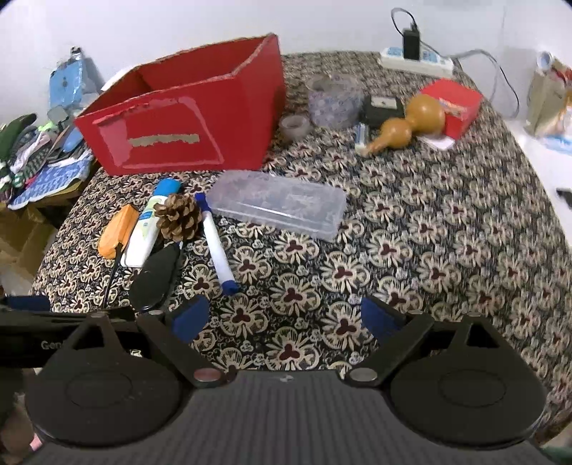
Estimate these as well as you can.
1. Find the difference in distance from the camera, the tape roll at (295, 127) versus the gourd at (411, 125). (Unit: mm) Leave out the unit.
47
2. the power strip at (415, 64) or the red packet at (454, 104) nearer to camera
red packet
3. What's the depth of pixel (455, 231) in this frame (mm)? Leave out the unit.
231
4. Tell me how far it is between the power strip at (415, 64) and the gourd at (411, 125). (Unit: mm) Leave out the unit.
279
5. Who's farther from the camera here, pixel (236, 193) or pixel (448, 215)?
pixel (236, 193)
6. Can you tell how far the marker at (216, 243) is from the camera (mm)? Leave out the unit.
252
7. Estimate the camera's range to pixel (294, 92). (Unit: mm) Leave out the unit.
447
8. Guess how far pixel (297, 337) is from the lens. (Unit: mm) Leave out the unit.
200
